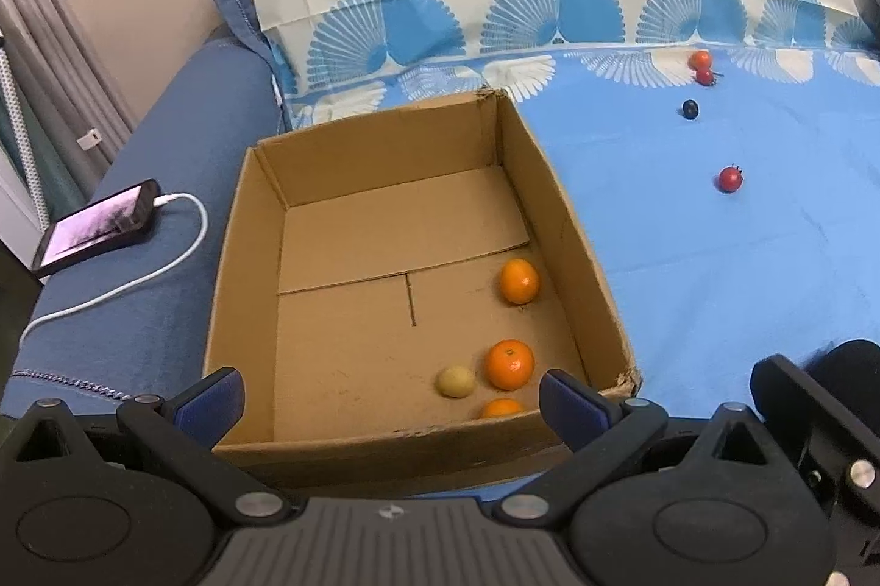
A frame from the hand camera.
Prompt: Tap the orange fruit at [510, 360] on its right side, camera view. Does the orange fruit at [510, 360] end up farther or closer, relative to the phone at [120, 220]? Answer in JSON.
Response: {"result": "closer"}

Prompt: Sliding a ruler held flat across the picture from its bottom edge upward, which of the orange fruit at [510, 360] or the phone at [120, 220] does the ruler reach first? Answer in JSON.
Response: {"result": "the orange fruit"}

Prompt: From the camera's view, would pushing the orange fruit at [510, 360] on its right side make it slide toward the phone at [120, 220]? Answer in JSON.
Response: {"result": "yes"}

Prompt: With y pointing up, when moving the mouse from the orange fruit at [510, 360] to the phone at [120, 220], is the vertical offset positive or negative? Answer in JSON.
Response: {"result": "positive"}

